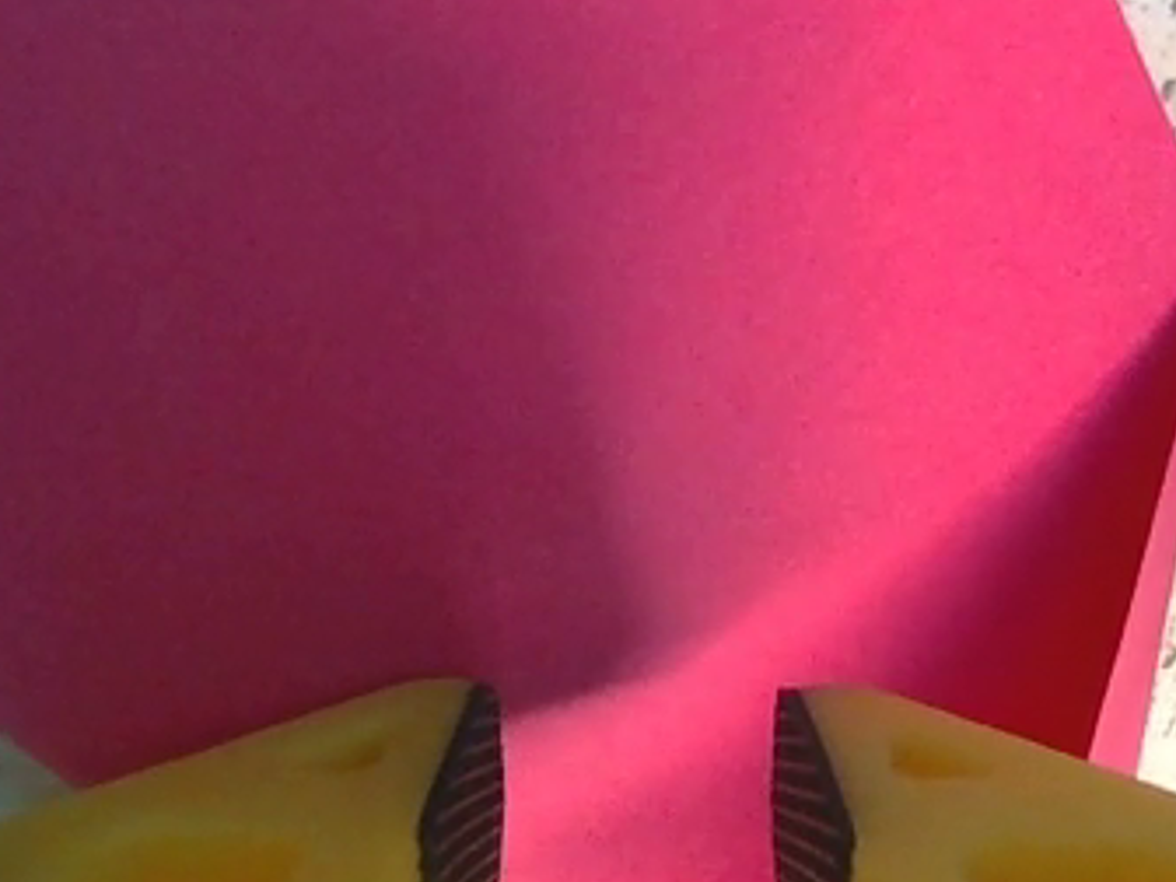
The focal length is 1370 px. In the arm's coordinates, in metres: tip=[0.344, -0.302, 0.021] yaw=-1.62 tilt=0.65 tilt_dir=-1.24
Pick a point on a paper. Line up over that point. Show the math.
Paper: pixel (435, 127)
Where the gripper would land: (575, 693)
Gap right in the picture ≈ -0.009 m
Gap up in the picture ≈ 0.043 m
Picture right, in the arm's axes = (cos(yaw), sin(yaw)) = (cos(-1.62), sin(-1.62)) = (-0.049, -0.999)
Picture up, in the arm's axes = (-sin(yaw), cos(yaw)) = (0.999, -0.049)
Move = gap right × picture right + gap up × picture up = -0.009 × (-0.049, -0.999) + 0.043 × (0.999, -0.049) = (0.043, 0.007) m
Goal = tip + move = (0.344, -0.302) + (0.043, 0.007) = (0.387, -0.295) m
Distance to move = √(0.043² + 0.007²) = 0.044 m
Lined up before the move (within 0.02 m)? 0.044 ≥ 0.02, so no
